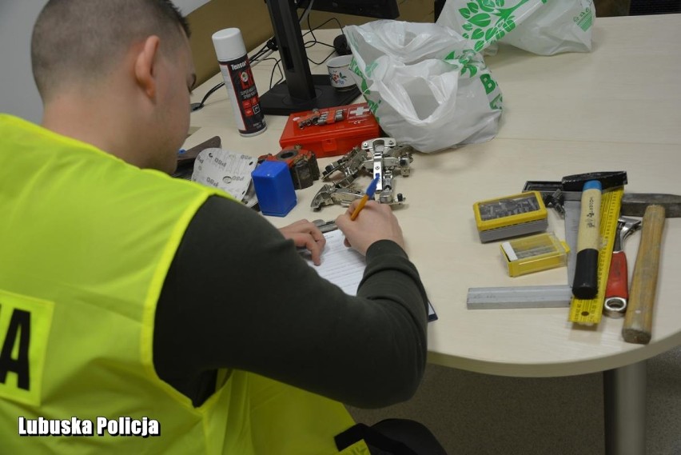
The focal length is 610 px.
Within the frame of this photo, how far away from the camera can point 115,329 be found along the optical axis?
0.57m

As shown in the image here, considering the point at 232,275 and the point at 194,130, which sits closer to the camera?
the point at 232,275

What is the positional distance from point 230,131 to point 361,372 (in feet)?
3.15

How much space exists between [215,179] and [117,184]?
0.58 meters

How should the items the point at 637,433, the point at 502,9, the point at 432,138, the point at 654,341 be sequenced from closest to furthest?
the point at 654,341 → the point at 637,433 → the point at 432,138 → the point at 502,9

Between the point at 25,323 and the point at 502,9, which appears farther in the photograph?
the point at 502,9

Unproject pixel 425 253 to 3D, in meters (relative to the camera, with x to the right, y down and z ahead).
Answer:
(0.13, 0.04, 0.93)

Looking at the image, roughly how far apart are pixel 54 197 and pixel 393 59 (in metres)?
0.83

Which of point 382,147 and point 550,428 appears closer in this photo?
point 382,147

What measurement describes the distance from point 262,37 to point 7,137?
1542 millimetres

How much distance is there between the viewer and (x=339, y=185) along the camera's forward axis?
3.74 ft

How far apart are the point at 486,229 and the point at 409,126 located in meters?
0.35

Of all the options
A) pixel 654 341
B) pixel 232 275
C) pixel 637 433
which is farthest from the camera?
pixel 637 433

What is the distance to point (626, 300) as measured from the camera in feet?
2.46

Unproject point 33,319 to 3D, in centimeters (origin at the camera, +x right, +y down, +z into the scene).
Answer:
(-30, 9, 59)

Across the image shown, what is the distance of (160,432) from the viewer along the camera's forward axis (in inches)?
25.3

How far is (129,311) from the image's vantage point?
22.0 inches

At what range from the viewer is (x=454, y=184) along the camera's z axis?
108 centimetres

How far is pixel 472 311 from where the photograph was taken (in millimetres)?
815

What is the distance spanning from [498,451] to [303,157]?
90 centimetres

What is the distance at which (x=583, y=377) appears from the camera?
164 cm

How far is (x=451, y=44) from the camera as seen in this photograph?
125 cm

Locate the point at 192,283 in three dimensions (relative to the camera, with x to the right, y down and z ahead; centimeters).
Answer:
(-14, 5, 56)
